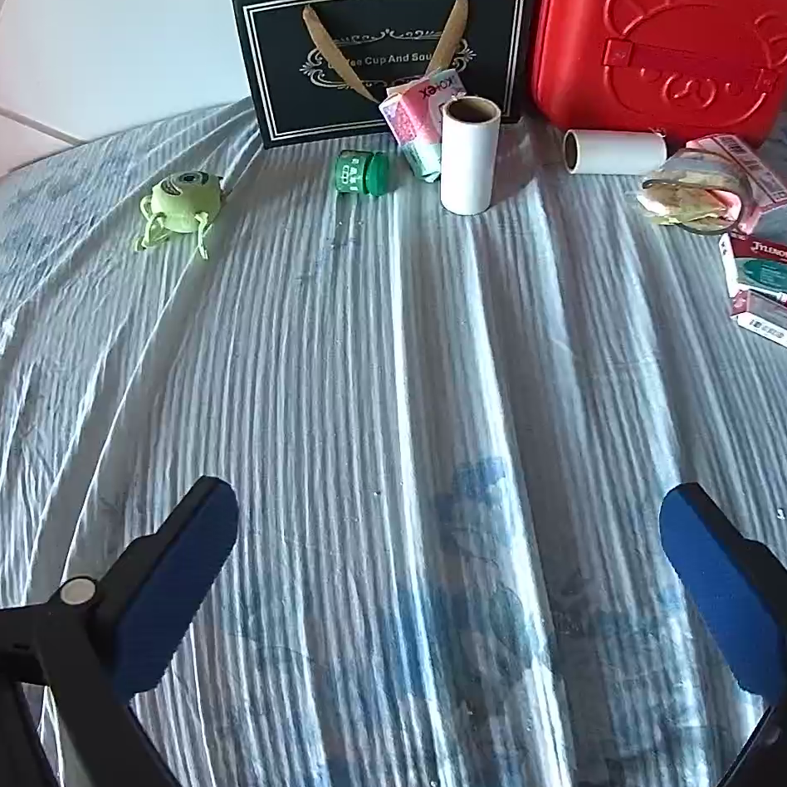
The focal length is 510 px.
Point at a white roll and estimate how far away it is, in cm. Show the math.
Pixel: (470, 121)
Edge pixels: (440, 153), (494, 156)
Span in the image = √((494 - 440)² + (156 - 153)²) = 54 px
True span ≈ 4.4 cm
Distance = focal length · true span / span in the image = 510 · 4.4 / 54 = 41.6 cm
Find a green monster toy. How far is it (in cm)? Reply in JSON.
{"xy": [184, 203], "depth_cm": 39.5}
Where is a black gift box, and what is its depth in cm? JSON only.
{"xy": [387, 24], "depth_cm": 40.9}
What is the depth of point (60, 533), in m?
0.274
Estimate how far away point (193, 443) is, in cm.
32.8
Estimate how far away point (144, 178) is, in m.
0.481
